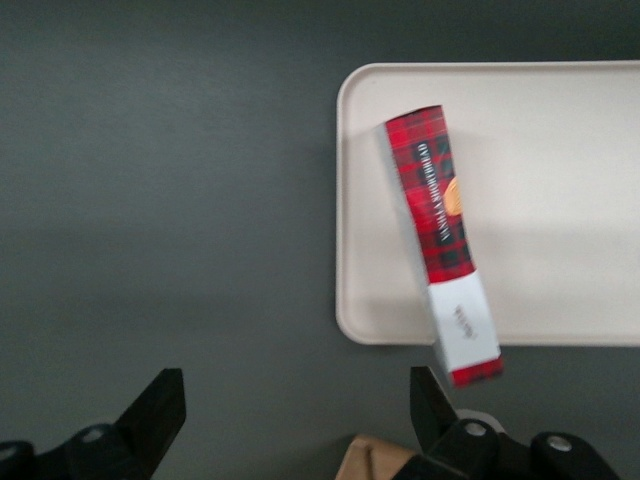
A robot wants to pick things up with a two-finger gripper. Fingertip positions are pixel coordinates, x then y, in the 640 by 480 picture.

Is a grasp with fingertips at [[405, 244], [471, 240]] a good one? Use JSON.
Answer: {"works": true}

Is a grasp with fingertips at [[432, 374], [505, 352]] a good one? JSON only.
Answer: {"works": false, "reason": "off_balance"}

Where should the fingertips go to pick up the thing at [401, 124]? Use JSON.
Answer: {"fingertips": [[405, 259], [474, 239]]}

